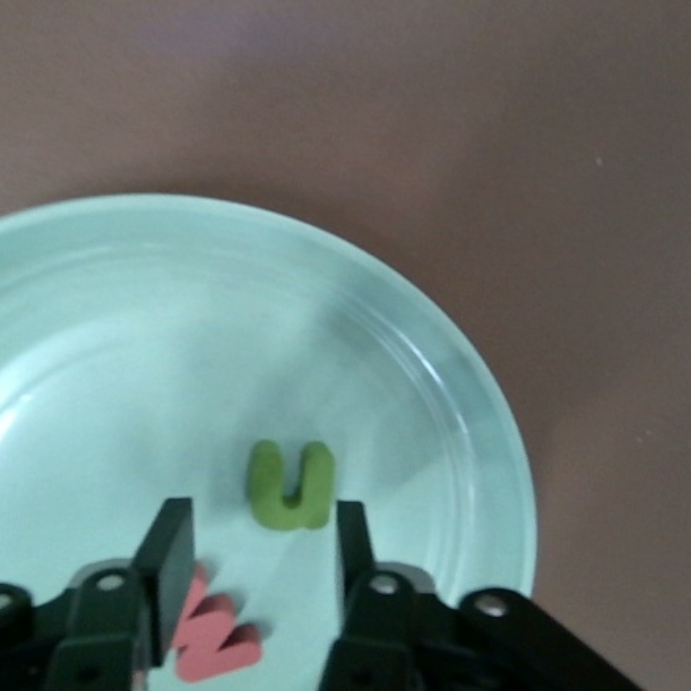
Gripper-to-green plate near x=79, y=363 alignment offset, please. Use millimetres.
left by 49 mm, then up by 47 mm
